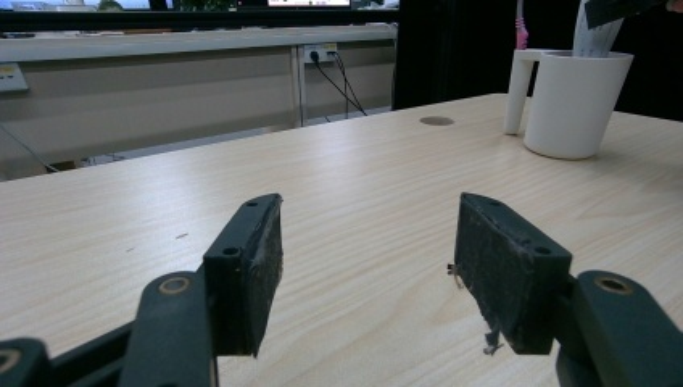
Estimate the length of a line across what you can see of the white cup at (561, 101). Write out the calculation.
Physical size ≈ 10.6 cm
Opposite edges: (510, 95), (612, 108)
Apparent size = √((612 − 510)² + (108 − 95)²) = 103 px
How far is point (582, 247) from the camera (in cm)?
22.2
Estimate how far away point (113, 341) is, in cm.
6.0
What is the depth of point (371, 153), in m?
0.383
